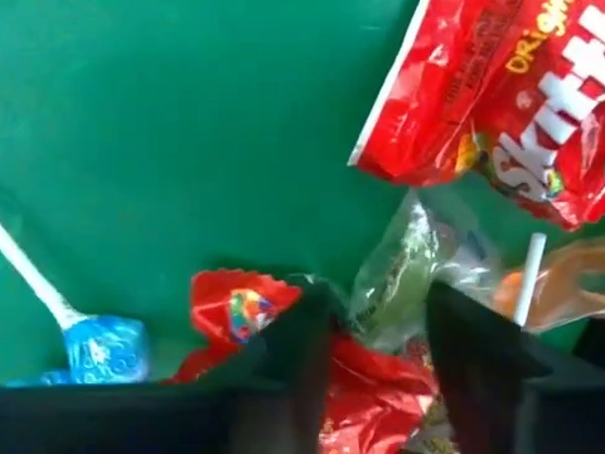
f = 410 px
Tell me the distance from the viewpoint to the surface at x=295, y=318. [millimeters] ~82 millimeters
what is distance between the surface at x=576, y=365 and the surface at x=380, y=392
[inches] ~1.9 inches
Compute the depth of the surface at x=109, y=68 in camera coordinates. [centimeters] ~8.5 centimeters
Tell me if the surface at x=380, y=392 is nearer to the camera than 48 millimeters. no
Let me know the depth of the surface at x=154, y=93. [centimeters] ~8.8 centimeters
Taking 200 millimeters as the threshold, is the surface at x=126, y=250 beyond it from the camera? no
